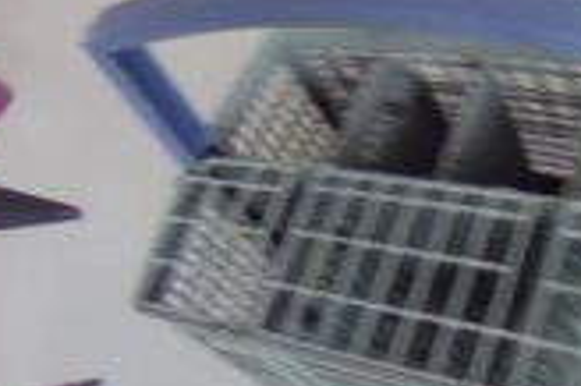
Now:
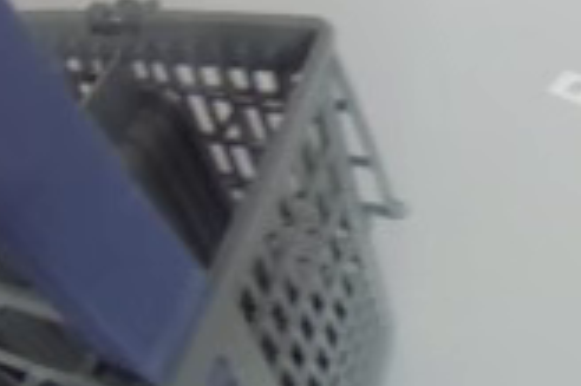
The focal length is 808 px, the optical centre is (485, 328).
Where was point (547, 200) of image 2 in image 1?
out of view
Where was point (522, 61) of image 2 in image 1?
out of view
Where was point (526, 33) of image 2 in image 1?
out of view
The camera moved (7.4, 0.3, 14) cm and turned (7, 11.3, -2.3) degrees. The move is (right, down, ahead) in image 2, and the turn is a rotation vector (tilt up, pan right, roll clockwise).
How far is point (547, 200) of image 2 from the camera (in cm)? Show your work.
Match in image 1: out of view, so can't triangulate
Depth ≈ 27.7 cm
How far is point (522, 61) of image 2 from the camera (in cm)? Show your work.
Match in image 1: out of view, so can't triangulate
Depth ≈ 31.5 cm
